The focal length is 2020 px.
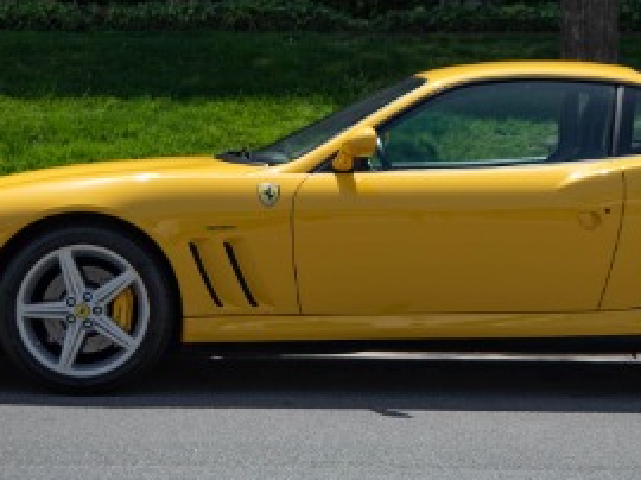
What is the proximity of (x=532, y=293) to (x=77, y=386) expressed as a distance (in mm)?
1832

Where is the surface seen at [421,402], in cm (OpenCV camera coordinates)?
(40, 65, 803)

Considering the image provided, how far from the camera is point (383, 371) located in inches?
346

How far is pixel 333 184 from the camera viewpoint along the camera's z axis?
7.97 m

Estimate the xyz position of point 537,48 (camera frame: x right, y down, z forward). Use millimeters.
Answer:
(1669, -1469, 15443)

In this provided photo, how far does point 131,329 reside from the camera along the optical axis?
805 centimetres

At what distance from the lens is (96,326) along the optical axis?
801 cm

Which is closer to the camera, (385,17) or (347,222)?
(347,222)

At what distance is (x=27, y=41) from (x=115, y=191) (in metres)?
8.04

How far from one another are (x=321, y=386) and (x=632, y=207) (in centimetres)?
150

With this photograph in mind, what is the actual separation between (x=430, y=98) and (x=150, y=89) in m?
6.57

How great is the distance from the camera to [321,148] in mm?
8080

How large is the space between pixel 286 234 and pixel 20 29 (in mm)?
9278

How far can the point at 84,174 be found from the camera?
27.2 ft

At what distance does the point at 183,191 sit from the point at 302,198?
0.47 metres

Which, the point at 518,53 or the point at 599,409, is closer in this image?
the point at 599,409

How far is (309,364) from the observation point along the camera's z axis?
352 inches

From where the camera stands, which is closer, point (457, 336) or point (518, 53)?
point (457, 336)

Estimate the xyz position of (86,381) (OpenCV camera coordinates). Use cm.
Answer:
(-92, 56, 803)

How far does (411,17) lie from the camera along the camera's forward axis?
16.6m

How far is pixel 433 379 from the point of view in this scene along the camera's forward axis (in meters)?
8.62
